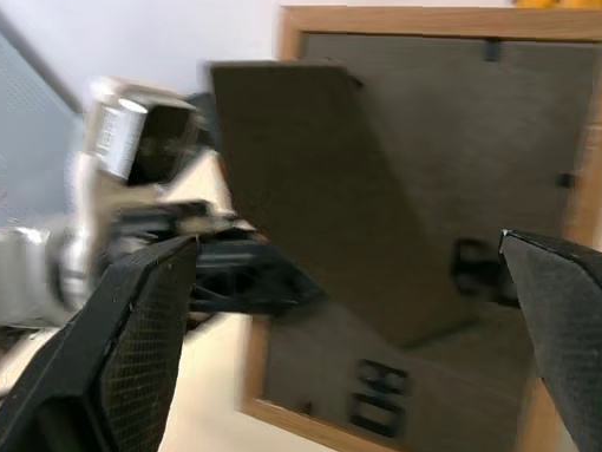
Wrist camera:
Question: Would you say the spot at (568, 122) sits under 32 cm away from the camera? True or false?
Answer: true

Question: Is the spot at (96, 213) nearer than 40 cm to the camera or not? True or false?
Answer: true

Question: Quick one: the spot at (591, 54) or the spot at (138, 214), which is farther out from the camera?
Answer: the spot at (138, 214)

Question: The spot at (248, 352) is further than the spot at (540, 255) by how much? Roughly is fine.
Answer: roughly 13 cm

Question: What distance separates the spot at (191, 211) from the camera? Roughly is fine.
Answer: roughly 22 cm

